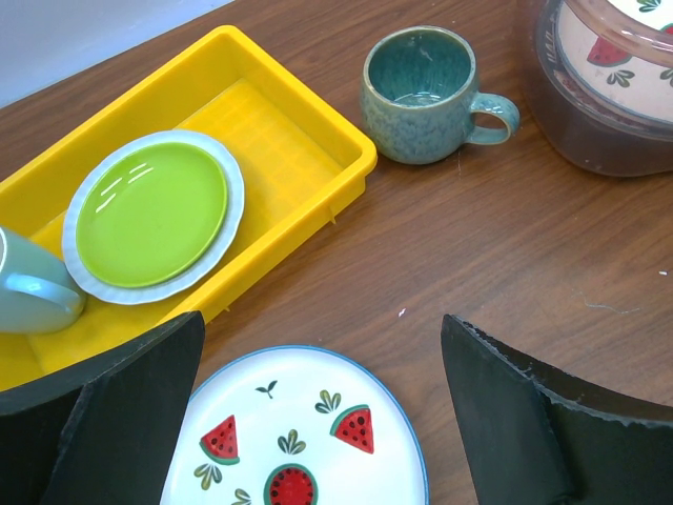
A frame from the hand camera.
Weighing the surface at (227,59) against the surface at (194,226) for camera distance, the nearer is the surface at (194,226).
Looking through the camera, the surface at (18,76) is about 20.9 inches away.
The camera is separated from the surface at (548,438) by 2.9 inches.
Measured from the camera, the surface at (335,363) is 12.8 inches away.
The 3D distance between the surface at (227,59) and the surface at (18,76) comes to 12.3 inches.
